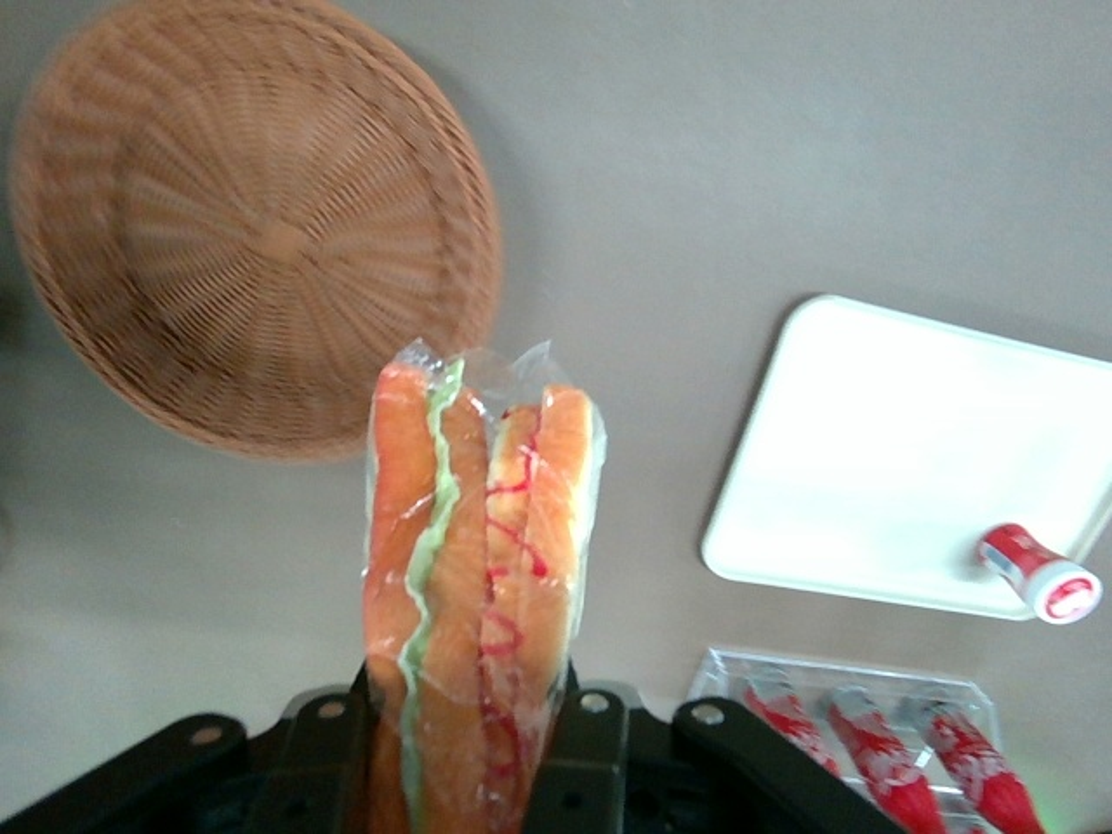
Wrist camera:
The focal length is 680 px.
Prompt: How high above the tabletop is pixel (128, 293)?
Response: ~1.6 cm

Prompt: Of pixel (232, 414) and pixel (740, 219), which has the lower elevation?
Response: pixel (740, 219)

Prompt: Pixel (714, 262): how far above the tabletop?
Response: ~0.0 cm

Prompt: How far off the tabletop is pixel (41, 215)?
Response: ~4.5 cm

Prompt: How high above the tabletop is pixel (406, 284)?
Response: ~1.6 cm

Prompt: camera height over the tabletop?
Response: ~49.8 cm

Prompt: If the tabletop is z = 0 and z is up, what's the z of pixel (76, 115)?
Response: ~3.7 cm

